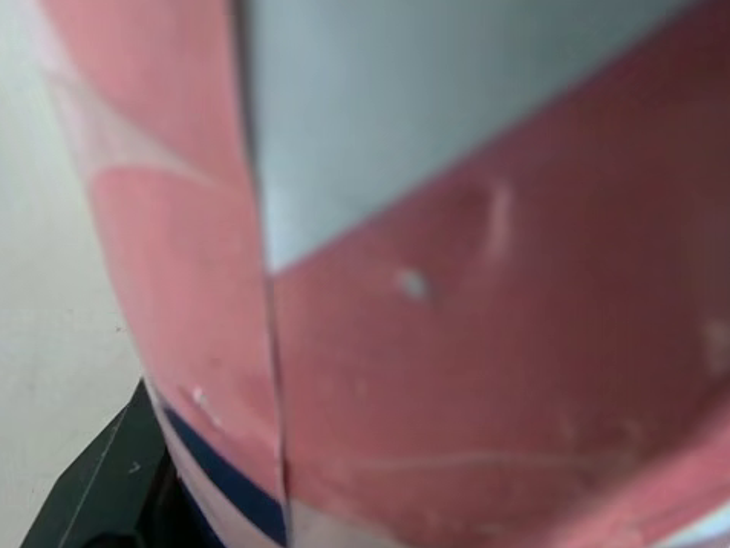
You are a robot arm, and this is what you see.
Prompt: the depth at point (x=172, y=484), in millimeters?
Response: 65

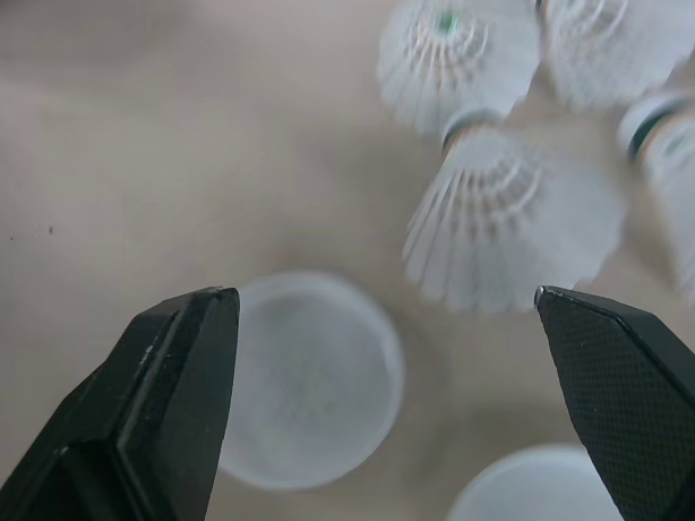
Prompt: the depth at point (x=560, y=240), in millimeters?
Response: 175

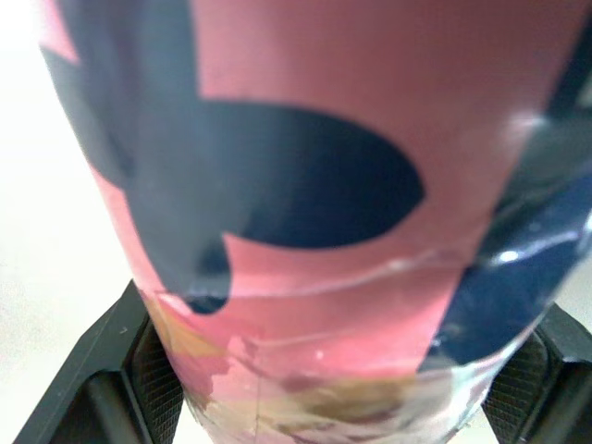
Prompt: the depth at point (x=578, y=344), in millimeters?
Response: 61

